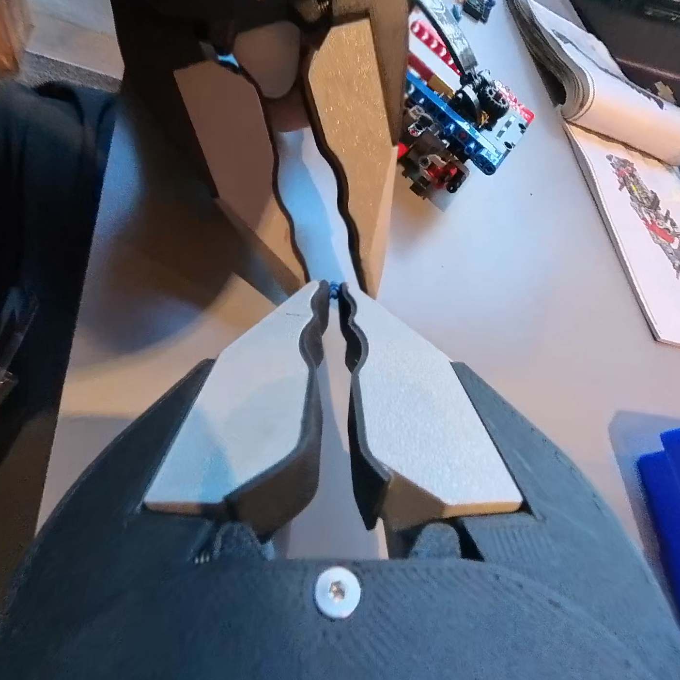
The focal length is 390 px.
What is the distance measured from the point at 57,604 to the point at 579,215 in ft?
1.302

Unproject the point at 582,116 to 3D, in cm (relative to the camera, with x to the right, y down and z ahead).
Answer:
(24.4, -22.6, 38.6)

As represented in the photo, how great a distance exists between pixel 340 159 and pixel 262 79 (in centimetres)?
4.4

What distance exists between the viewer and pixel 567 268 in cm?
29.2

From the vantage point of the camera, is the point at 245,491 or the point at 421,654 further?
the point at 245,491

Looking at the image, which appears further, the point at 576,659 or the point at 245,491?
the point at 245,491

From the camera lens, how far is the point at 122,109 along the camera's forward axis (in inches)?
7.25

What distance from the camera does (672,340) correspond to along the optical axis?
307 millimetres

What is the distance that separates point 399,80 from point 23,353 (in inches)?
8.85

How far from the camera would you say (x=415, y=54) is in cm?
23.2

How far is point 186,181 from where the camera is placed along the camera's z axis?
0.184 m

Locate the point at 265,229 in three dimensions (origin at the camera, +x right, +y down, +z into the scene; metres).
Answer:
(-0.028, -0.042, 0.146)

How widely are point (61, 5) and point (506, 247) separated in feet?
5.041

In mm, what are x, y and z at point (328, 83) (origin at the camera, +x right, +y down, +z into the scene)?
(-4, -88, 130)

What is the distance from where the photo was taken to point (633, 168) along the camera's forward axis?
0.404 meters

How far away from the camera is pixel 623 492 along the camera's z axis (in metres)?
0.223

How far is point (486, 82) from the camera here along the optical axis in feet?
0.774

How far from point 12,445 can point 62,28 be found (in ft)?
4.651

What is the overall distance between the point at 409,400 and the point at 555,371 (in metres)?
0.194

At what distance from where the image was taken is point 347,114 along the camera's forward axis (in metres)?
0.134
